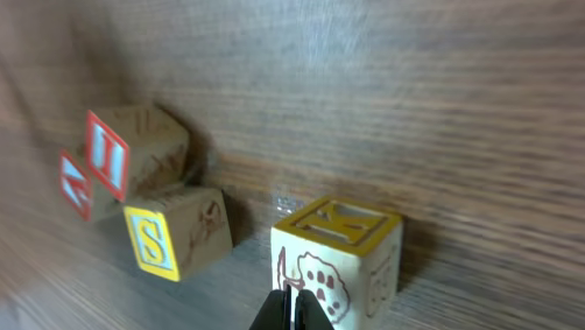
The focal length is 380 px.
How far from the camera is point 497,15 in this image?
0.290ft

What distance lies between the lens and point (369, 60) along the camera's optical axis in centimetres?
11.0

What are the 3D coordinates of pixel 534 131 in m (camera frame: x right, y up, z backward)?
(0.058, 0.008, -0.090)

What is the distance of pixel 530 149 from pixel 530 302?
4.2 centimetres

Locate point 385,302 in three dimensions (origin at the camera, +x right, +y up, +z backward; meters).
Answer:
(0.028, -0.042, -0.114)

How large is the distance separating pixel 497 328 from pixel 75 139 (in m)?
0.242

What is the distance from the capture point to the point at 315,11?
0.116 meters

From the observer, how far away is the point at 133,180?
155 mm

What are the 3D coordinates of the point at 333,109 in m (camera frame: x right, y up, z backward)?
(0.013, 0.018, -0.121)

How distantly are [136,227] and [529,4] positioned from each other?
0.151m

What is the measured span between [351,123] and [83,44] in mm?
163

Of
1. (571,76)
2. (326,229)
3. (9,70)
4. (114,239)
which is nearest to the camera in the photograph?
(571,76)

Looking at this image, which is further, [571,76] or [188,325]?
[188,325]

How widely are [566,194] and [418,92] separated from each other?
43mm

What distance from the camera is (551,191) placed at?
0.091 m

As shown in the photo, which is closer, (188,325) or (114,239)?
(188,325)

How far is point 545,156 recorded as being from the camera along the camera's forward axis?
90mm

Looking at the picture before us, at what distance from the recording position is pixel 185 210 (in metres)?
0.148

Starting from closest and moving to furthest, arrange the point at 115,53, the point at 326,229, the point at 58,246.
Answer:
the point at 326,229 < the point at 115,53 < the point at 58,246

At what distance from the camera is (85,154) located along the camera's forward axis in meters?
0.181

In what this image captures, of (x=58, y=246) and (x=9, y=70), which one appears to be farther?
(x=58, y=246)

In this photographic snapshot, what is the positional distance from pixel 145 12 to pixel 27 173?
0.717 feet

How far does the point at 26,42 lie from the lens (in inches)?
9.54
